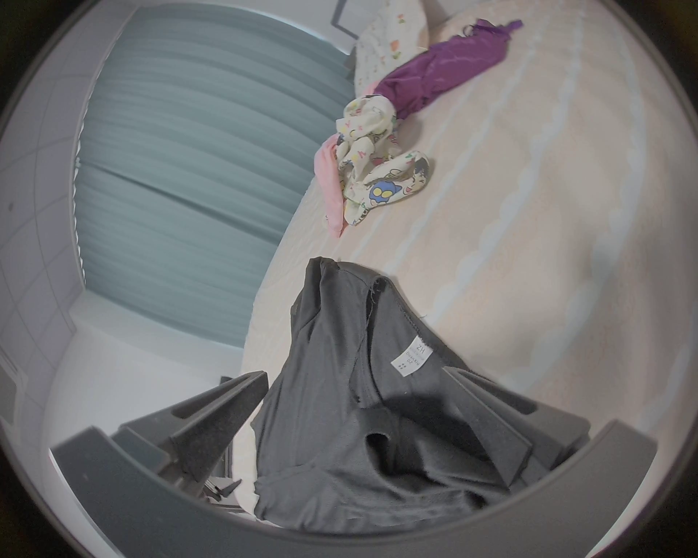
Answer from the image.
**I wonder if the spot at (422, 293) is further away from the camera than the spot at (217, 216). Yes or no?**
No

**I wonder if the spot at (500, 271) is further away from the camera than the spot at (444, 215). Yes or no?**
No

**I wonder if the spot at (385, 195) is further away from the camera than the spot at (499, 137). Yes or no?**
Yes

